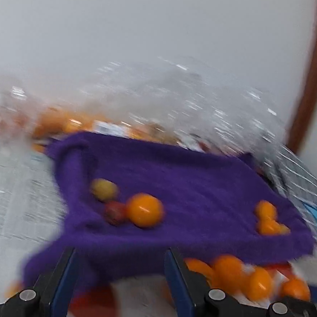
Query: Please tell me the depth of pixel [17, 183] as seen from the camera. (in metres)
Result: Somewhere near 0.215 m.
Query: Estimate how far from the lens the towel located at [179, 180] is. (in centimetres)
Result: It's roughly 34.0 cm from the lens.
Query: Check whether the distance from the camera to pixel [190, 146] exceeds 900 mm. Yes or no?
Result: no
